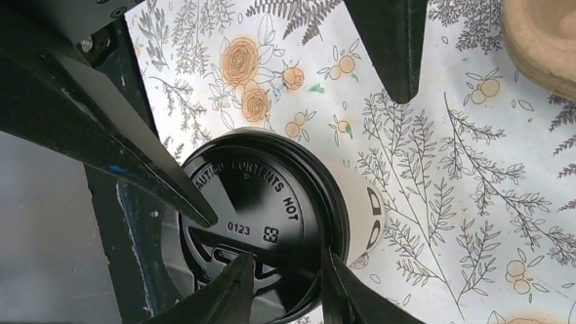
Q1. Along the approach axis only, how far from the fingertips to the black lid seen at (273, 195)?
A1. 25 mm.

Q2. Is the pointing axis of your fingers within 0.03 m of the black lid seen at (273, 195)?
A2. Yes.

